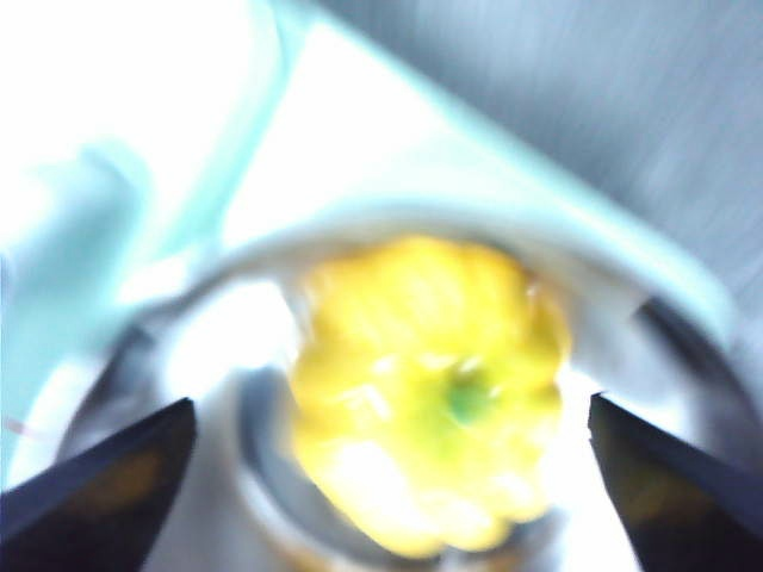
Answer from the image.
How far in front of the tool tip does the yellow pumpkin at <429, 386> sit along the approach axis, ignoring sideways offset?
about 1.7 centimetres
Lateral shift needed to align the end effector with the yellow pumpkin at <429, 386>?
right 0.9 centimetres
